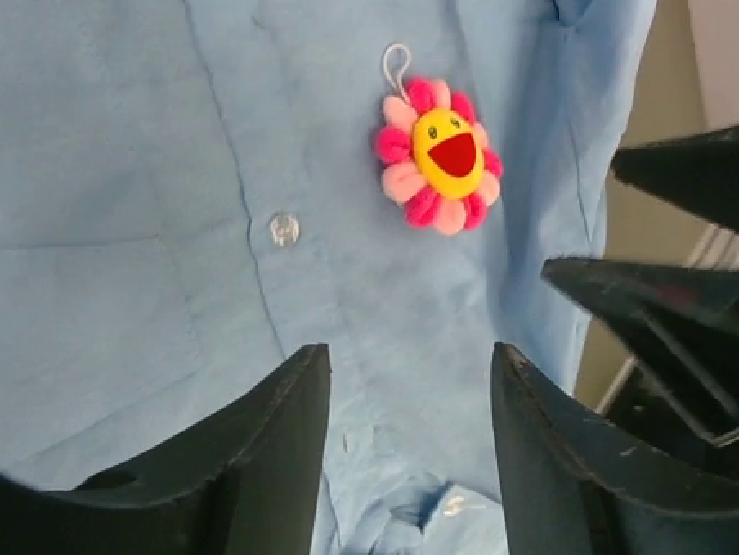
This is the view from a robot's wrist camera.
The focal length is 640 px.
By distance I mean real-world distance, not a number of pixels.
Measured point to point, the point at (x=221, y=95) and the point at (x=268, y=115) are 0.8 inches apart.
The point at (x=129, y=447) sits 7.7 inches from the camera.
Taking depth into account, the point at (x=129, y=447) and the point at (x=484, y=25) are 9.8 inches apart.
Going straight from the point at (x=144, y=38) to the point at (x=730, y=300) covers 7.2 inches.
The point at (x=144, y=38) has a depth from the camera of 7.6 inches.
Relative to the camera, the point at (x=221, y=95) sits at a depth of 8.4 inches.
